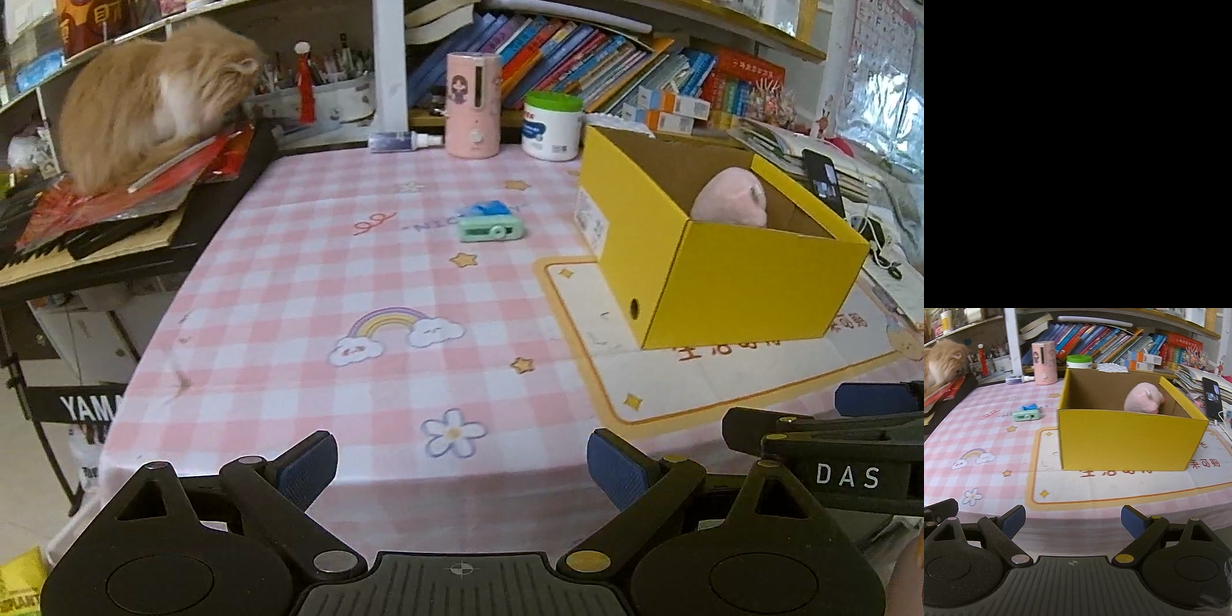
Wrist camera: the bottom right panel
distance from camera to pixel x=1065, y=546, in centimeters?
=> 28.5 cm
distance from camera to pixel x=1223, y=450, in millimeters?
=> 368 mm
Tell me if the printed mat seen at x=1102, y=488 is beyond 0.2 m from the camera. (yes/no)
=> Yes
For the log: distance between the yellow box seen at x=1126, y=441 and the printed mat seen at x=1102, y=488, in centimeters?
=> 8.6 cm
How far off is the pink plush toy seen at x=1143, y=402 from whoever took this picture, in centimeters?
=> 34.6 cm
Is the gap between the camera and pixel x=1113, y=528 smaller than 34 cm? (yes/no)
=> Yes
